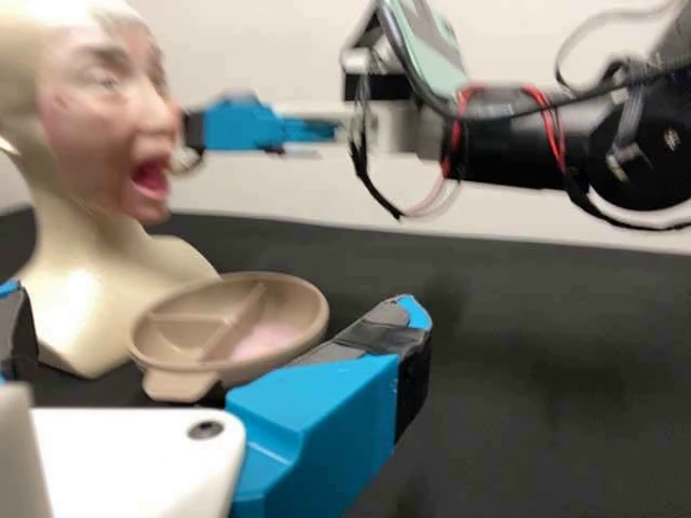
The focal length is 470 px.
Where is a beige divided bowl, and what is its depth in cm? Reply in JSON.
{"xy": [231, 328], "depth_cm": 50.2}
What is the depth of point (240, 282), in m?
0.583
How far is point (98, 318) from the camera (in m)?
0.524
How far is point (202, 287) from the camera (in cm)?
57.0
